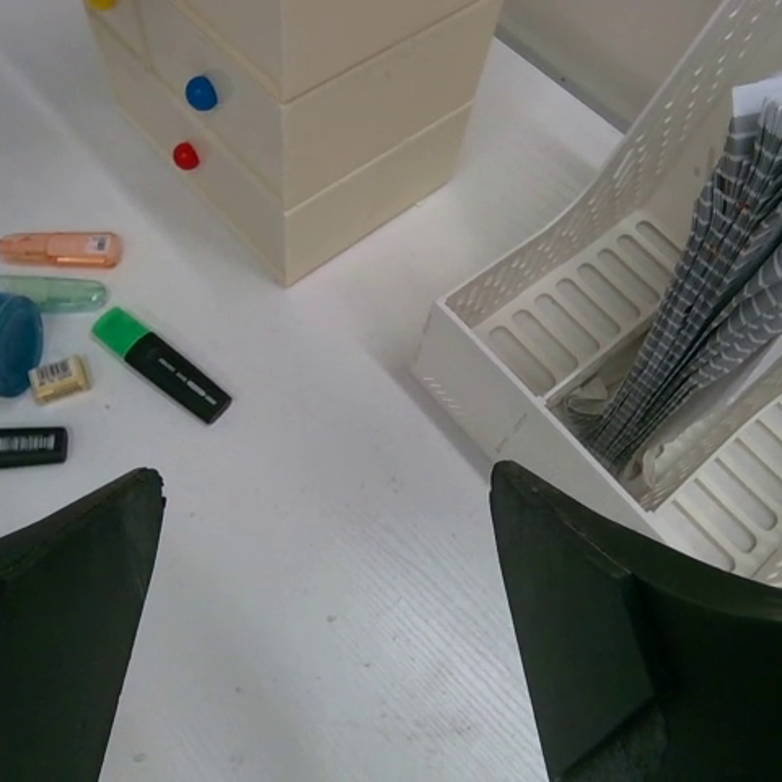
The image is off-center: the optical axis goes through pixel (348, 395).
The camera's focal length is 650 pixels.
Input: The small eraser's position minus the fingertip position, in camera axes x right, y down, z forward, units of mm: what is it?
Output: (-179, -30, 261)
